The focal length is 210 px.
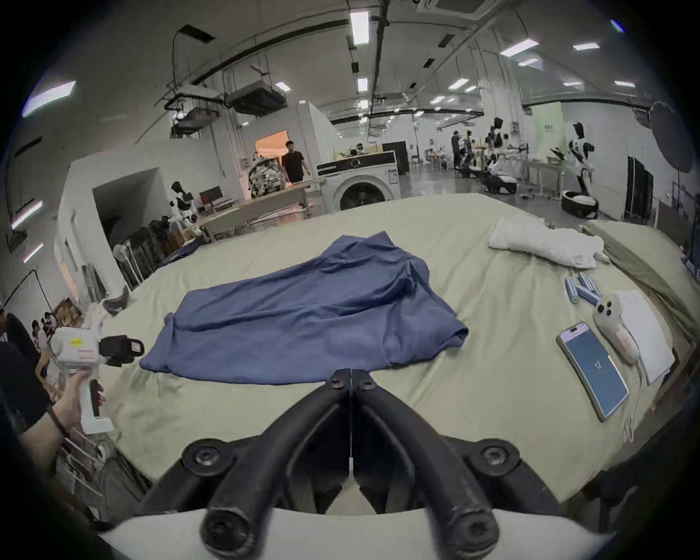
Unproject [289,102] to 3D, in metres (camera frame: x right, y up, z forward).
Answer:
(-1.697, 5.003, 4.251)

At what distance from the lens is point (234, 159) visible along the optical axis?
4658 mm

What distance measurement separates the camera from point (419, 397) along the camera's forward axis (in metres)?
0.20

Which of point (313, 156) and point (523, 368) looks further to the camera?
point (313, 156)

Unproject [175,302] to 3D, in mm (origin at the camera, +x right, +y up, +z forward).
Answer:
(-570, -71, 518)

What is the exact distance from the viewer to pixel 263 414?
0.707 ft

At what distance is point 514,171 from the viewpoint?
9.379 feet

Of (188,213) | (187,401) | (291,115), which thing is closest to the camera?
(187,401)

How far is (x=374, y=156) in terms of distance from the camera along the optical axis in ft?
4.17

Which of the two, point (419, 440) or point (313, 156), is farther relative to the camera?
point (313, 156)

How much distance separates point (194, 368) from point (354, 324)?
0.31 metres

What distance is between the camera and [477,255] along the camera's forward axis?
0.41m

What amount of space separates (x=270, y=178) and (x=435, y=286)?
131.9 centimetres

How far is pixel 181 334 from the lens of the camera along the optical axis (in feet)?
1.24

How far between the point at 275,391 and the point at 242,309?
9.42 inches

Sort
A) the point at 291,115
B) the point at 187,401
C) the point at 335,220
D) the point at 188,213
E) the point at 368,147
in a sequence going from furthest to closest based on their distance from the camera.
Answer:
the point at 368,147
the point at 291,115
the point at 188,213
the point at 335,220
the point at 187,401

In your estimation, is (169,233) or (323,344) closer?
(323,344)

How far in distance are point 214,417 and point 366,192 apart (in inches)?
59.98

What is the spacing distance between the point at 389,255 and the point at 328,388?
404 mm

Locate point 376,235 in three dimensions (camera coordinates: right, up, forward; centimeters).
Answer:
(6.6, 11.1, 50.4)

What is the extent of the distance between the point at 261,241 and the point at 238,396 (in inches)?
28.65

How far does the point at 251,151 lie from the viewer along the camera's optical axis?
498.7cm

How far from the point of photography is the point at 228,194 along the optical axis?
511.2cm
